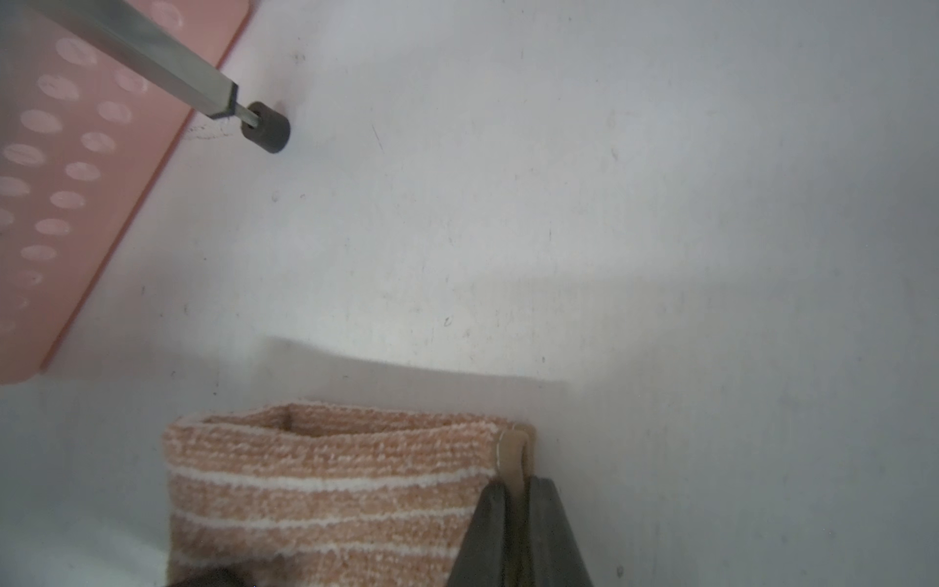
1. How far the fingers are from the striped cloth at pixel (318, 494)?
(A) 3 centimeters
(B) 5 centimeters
(B) 5 centimeters
